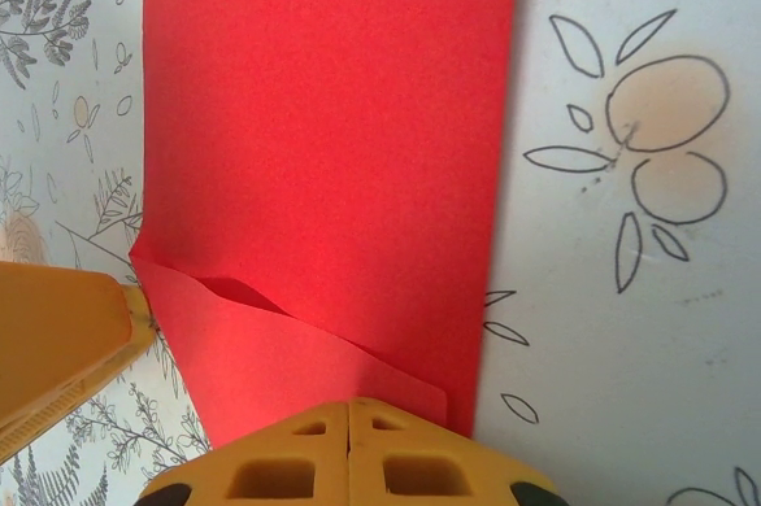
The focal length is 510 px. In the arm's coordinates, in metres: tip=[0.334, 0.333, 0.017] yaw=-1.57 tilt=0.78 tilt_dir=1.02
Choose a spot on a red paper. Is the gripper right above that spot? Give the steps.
Red paper: pixel (326, 66)
Where the gripper would land: (359, 421)
Gap right in the image: about -0.005 m
Gap up in the image: about 0.065 m
Image right, in the arm's axes = (cos(yaw), sin(yaw)) = (cos(-1.57), sin(-1.57)) = (0.001, -1.000)
Image up, in the arm's axes = (-sin(yaw), cos(yaw)) = (1.000, 0.001)
Move = gap right * image right + gap up * image up = -0.005 * (0.001, -1.000) + 0.065 * (1.000, 0.001) = (0.065, 0.005) m
Goal = tip + move = (0.334, 0.333) + (0.065, 0.005) = (0.399, 0.338) m
Distance to move = sqrt(0.065^2 + 0.005^2) = 0.065 m
Lined up (within 0.02 m)? 0.065 >= 0.02, so no
